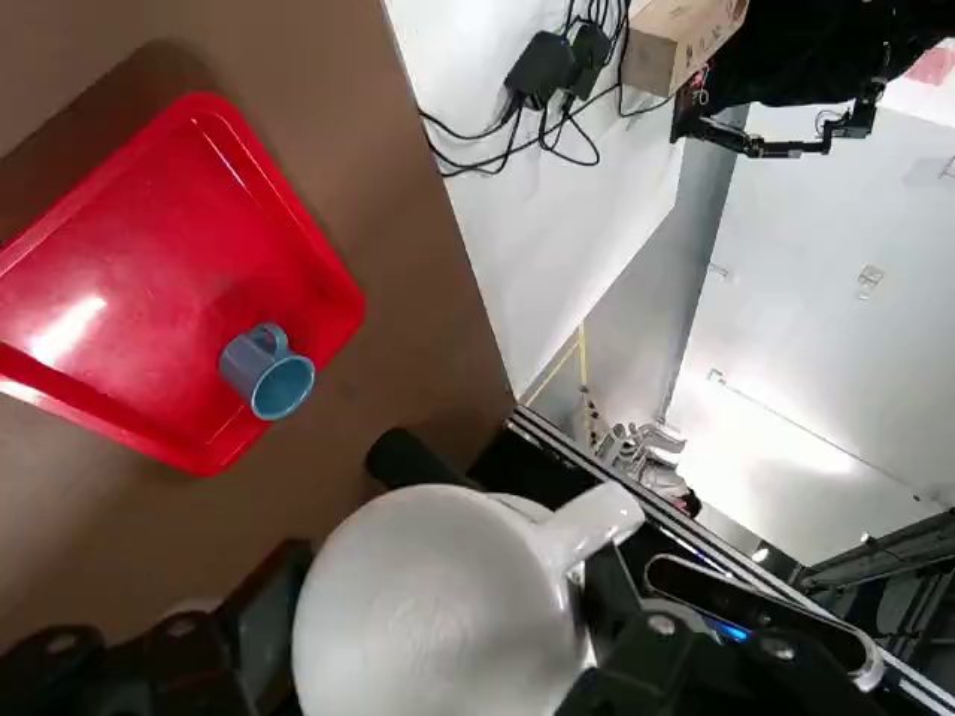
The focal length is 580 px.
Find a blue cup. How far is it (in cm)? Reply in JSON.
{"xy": [260, 366], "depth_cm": 55.6}
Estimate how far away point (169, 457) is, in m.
0.568
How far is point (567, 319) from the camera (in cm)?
134.3
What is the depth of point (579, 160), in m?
0.988
